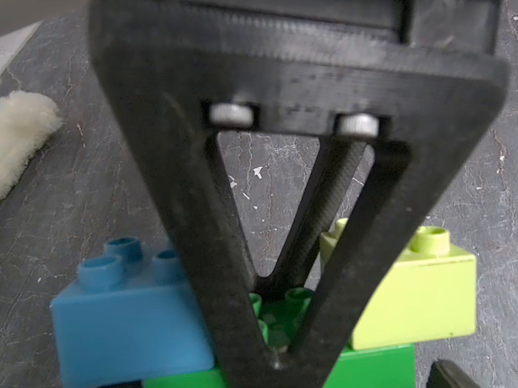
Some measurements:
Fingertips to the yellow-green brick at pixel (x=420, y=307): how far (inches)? 1.6
